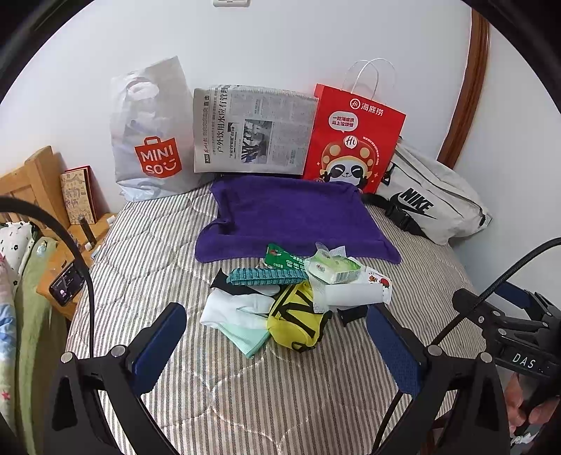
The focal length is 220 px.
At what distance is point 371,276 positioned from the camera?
37.1cm

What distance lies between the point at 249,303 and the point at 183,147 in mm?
322

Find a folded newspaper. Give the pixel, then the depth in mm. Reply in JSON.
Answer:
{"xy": [252, 129], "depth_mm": 426}

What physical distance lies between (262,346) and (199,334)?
0.288 feet

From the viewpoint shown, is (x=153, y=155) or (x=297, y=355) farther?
(x=153, y=155)

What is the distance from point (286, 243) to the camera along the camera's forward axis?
0.365 meters

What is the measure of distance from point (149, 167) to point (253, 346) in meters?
0.385

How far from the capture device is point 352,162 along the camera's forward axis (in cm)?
49.5

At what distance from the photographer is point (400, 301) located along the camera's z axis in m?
0.346

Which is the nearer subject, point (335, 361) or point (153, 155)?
point (335, 361)

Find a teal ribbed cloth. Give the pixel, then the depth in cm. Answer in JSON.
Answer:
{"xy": [263, 276], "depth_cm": 27.4}

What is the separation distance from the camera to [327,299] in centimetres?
29.6

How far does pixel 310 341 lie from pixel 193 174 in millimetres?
413

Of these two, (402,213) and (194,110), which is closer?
(194,110)

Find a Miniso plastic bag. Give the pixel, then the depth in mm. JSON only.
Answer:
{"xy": [150, 139], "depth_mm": 313}

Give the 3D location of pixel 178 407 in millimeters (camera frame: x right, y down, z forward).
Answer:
(-120, 200, 185)

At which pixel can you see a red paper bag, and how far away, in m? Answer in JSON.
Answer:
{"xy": [354, 139], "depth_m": 0.457}

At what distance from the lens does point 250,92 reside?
371mm

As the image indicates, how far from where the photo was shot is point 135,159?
346mm

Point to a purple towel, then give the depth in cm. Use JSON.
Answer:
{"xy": [290, 216], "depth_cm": 45.5}

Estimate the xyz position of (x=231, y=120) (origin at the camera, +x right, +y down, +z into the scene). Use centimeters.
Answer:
(-9.8, -26.6, 40.5)

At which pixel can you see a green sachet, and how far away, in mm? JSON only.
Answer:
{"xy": [282, 257], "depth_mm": 345}

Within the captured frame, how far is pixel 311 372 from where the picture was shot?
9.70 inches
